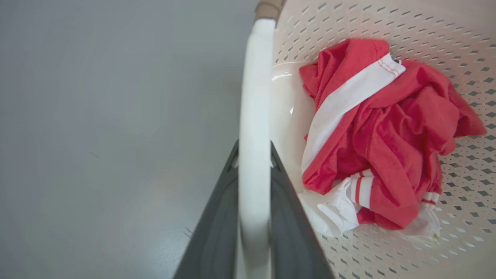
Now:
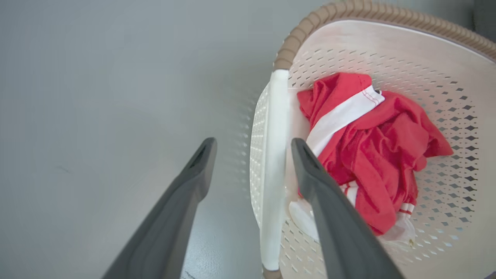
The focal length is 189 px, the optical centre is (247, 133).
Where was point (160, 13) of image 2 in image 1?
[162, 31]
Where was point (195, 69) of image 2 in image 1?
[189, 69]
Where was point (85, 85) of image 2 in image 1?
[111, 83]
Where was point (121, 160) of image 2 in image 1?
[136, 135]
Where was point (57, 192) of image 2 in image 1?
[90, 159]
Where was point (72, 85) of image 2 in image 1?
[102, 83]
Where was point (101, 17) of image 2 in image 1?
[121, 35]
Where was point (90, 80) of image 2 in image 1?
[114, 79]
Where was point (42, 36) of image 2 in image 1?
[80, 49]
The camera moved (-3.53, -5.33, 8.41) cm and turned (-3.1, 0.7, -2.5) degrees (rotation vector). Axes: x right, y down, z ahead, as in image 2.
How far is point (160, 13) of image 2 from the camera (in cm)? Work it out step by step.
Same point in image 1: (162, 31)
Lens distortion: small
With the camera's turn undone = (162, 31) rotated by (3.1, -0.7, 2.5) degrees = (161, 13)
Disparity in x = 161 - 160 = 1 px, too small to triangulate
Estimated depth ≈ 23.4 cm
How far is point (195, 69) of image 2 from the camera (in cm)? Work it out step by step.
Same point in image 1: (189, 69)
Lens distortion: small
With the camera's turn undone = (189, 69) rotated by (3.1, -0.7, 2.5) degrees = (188, 55)
Disparity in y = 55 - 69 = -14 px
Pixels from centre = 55 - 133 = -78 px
Depth = (focal length * move down - pixels from centre * move ahead) / disparity = (189 * (-5.33) - (-78) * 8.41) / (-14) = (-1007.37 - (-655.98)) / (-14) = -351.39 / (-14) = 25.1 cm
